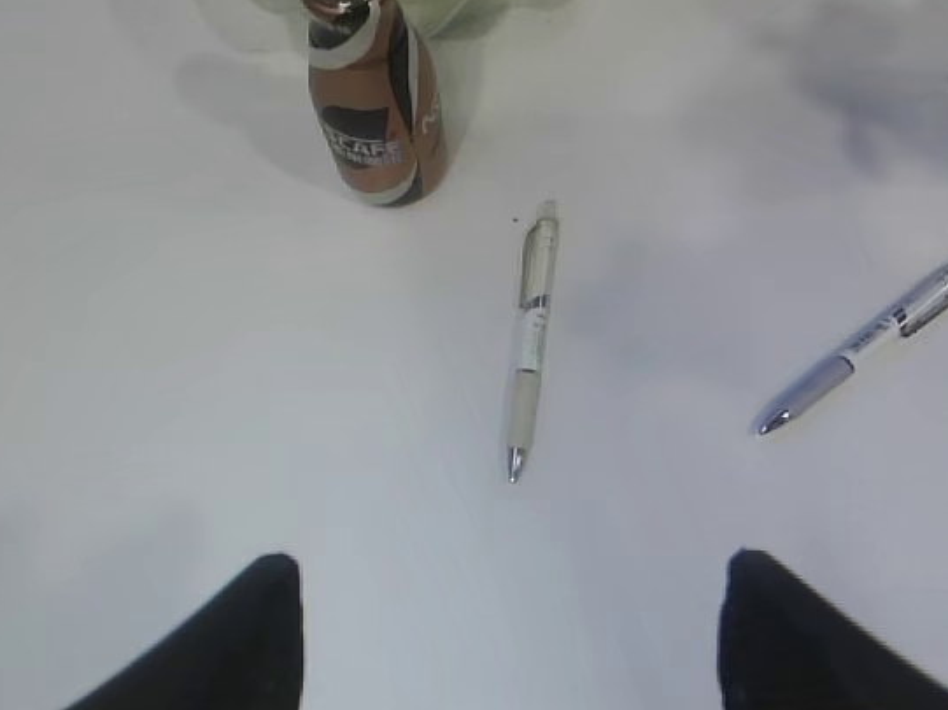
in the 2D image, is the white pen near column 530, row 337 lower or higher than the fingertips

In the 2D image, the white pen near column 530, row 337 appears higher than the fingertips.

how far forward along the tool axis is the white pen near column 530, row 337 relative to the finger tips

Still 30.1 cm.

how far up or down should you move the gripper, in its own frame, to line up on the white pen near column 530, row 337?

Move the gripper 5.6 cm down.

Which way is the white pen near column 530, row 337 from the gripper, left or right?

Right for the white pen near column 530, row 337.

